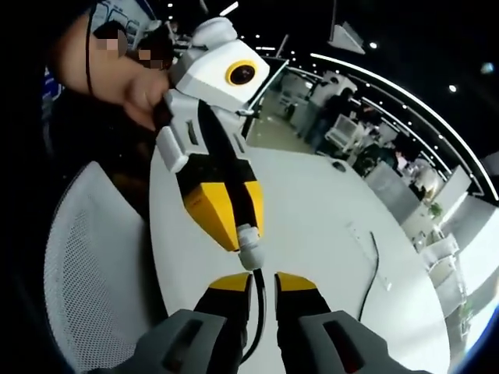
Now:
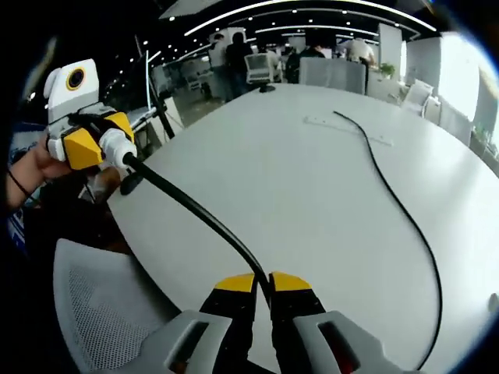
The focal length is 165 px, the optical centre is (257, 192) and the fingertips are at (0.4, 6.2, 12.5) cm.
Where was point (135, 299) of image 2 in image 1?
[127, 263]
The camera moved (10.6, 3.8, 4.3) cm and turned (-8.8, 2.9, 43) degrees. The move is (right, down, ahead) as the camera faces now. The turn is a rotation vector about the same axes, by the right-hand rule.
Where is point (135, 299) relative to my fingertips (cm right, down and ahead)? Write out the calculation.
Match in image 1: (127, 263)
Lens distortion: too large to triangulate
Estimated depth ≈ 17.8 cm
Right of the camera ≈ -20.9 cm
Down from the camera ≈ 18.3 cm
From the fingertips = (right, down, depth) - fingertips = (-20.9, 18.3, 17.8) - (0.4, 6.2, 12.5) = (-21.3, 12.1, 5.3) cm
Would the fingertips close on that exact spot? no
